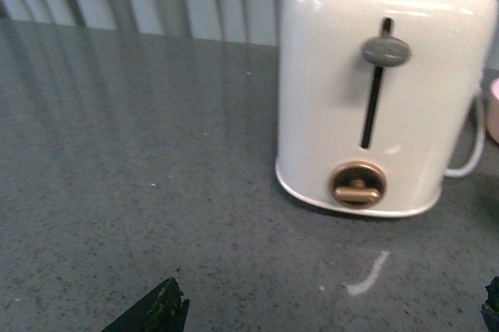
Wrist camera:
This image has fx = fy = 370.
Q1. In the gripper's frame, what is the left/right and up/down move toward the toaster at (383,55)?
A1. Right: 3 centimeters and up: 4 centimeters.

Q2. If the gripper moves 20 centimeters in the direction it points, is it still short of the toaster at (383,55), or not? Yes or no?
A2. No.

